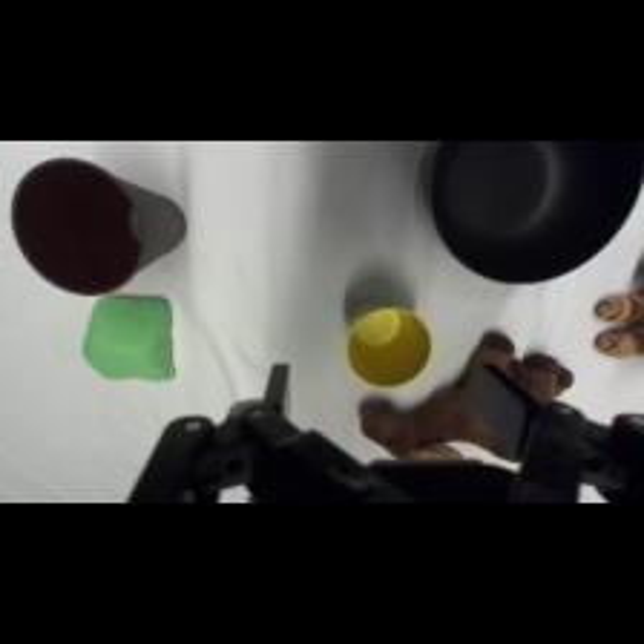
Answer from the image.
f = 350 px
- how far the black bowl located at 536,205 from the plush toy located at 455,412
- 22.8 centimeters.
- depth from camera for the plush toy
- 37.4 centimeters.
- Give your best guess for how wide the yellow cup located at 389,346 is.
- 8.3 centimeters.
- the brown cup located at 90,222 vs the yellow cup located at 389,346, which is further away
- The yellow cup.
- Depth reading at the black bowl?
- 35.1 centimeters.
